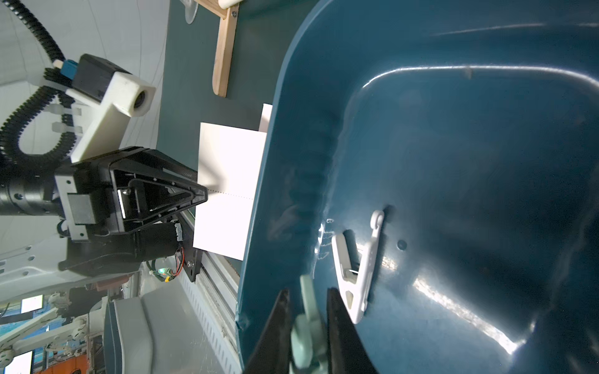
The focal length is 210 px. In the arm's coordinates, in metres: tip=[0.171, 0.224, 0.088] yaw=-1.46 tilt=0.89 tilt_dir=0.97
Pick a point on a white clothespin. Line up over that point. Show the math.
White clothespin: pixel (354, 283)
Where the gripper would land: (309, 301)
Offset right in the image ≈ -0.016 m (measured parallel to the ground, though from here the point appears right of the landing spot)
Offset up in the image ≈ -0.014 m (measured parallel to the ground, though from here the point appears above the landing spot)
Image right, in the arm's axes = (cos(yaw), sin(yaw)) = (cos(-1.46), sin(-1.46)) = (0.111, -0.994)
Image up, in the arm's axes = (-sin(yaw), cos(yaw)) = (0.994, 0.111)
Move = offset right × image right + offset up × image up = -0.016 × (0.111, -0.994) + (-0.014) × (0.994, 0.111) = (-0.016, 0.014) m
New position = tip + move = (0.171, 0.224) + (-0.016, 0.014) = (0.155, 0.238) m
Distance to move = √((-0.016)² + 0.014²) = 0.021 m
Lined up before moving (within 0.02 m)? 0.021 ≥ 0.02, so no
